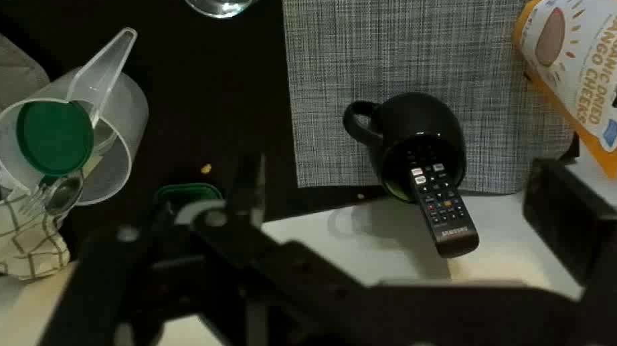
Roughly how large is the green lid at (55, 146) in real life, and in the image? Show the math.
Physical size ≈ 7.7 cm
Edges: (55, 102), (55, 176)
Size in pixels = 176 - 102 = 74 px
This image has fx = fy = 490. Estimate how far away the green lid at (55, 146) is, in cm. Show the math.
Depth = focal length * physical size / size in pixels = 490 * 7.7 / 74 = 51.0 cm
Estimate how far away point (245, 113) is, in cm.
60.3
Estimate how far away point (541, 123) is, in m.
0.595
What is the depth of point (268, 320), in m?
0.098
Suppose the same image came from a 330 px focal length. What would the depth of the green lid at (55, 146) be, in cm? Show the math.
Depth = focal length * physical size / size in pixels = 330 * 7.7 / 74 = 34.3 cm
